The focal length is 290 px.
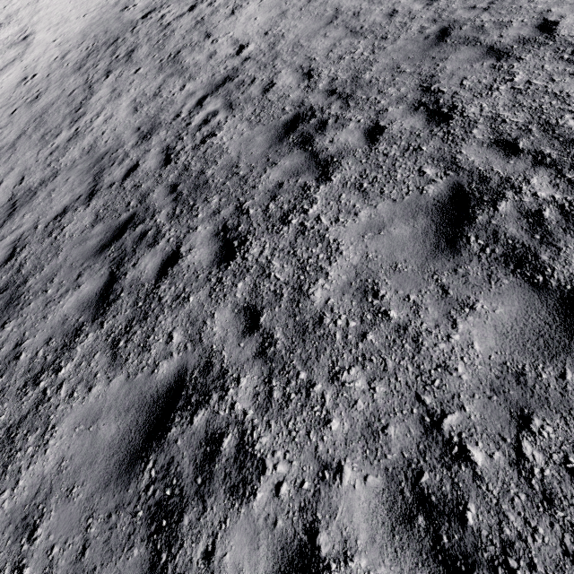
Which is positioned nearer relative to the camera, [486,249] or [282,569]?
[282,569]

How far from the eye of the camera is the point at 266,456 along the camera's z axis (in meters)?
2.53

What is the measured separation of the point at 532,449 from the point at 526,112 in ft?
15.1

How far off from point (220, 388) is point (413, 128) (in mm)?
4936

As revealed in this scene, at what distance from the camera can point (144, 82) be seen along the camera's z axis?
1018 centimetres

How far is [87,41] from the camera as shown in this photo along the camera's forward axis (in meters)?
14.0

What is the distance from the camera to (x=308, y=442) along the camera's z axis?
250 cm

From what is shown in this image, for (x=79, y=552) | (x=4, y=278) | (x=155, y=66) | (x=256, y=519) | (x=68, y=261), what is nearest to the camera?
(x=256, y=519)

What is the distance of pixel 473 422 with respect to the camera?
2.23m

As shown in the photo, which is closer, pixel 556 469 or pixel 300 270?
pixel 556 469

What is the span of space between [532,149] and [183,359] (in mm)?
5172

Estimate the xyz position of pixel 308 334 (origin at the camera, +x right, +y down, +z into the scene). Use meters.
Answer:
(0.24, 0.51, 3.12)

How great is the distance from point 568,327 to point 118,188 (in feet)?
26.9

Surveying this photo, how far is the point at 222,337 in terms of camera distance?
135 inches

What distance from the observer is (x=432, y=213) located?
3.60m

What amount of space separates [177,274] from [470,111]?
5270 mm

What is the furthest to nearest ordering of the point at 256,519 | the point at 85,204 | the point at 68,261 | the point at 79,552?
the point at 85,204 → the point at 68,261 → the point at 79,552 → the point at 256,519

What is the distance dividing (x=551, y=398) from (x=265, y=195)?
4326 mm

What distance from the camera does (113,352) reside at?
3.82 m

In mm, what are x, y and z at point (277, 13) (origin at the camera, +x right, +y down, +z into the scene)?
(-337, -9761, 10258)

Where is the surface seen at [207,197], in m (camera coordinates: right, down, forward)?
(-1.50, -1.68, 5.42)

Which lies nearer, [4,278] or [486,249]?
[486,249]

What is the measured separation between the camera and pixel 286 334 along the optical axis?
3191 mm
